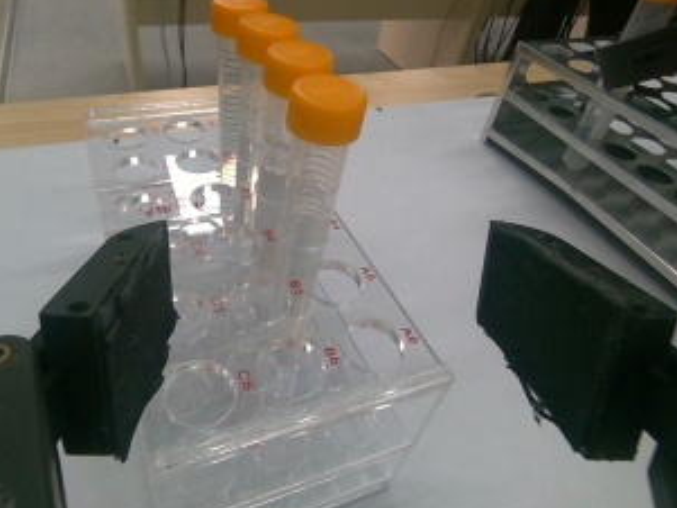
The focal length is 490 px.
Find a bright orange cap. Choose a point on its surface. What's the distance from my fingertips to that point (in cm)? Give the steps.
Where the fingertips would meet: at (319, 255), depth ≈ 11.2 cm
Bright orange cap: at (327, 97), depth ≈ 12.6 cm
Ahead = object depth - fingertip depth = 12.6 - 11.2 = 1.4 cm
Right of the fingertips ≈ 0.3 cm
Down from the fingertips ≈ -4.1 cm
Distance = √(ahead² + right² + down²) = √(1.4² + 0.3² + (-4.1)²) = 4.3 cm
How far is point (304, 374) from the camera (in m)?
0.12
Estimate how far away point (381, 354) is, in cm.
13.2
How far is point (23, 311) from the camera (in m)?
0.22
